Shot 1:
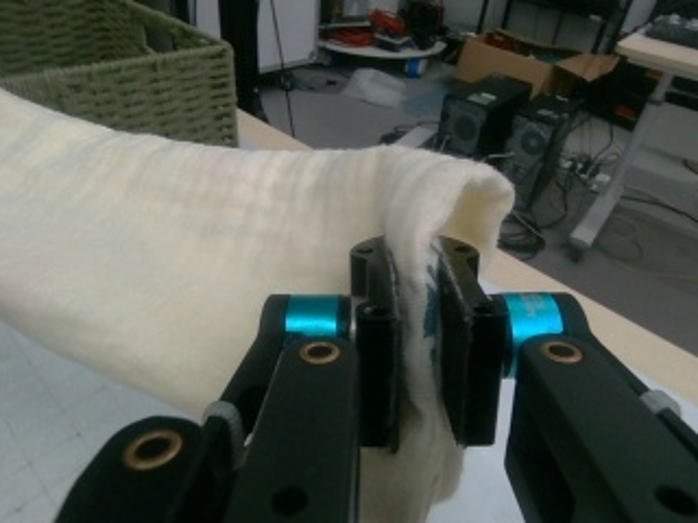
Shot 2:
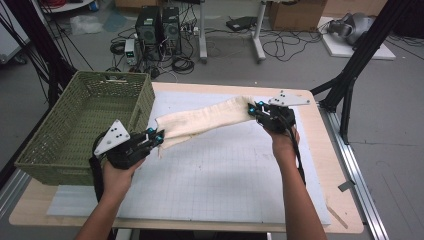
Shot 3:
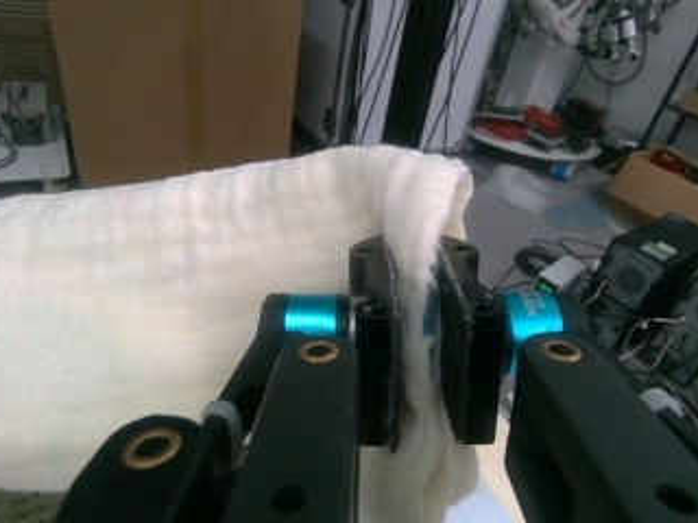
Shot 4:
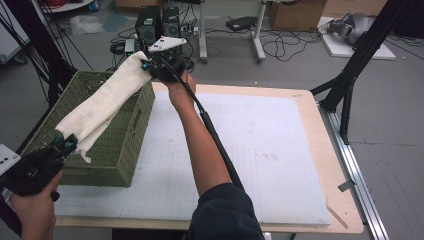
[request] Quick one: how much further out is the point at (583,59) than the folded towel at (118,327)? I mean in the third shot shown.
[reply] about 2.71 metres
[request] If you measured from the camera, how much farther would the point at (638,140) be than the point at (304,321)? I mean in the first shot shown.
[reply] about 1.47 metres
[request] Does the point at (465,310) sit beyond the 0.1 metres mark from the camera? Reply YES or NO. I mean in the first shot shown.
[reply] NO
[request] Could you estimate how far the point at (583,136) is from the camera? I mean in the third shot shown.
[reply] about 2.75 metres
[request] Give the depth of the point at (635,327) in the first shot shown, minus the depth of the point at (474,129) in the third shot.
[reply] -2.25 metres
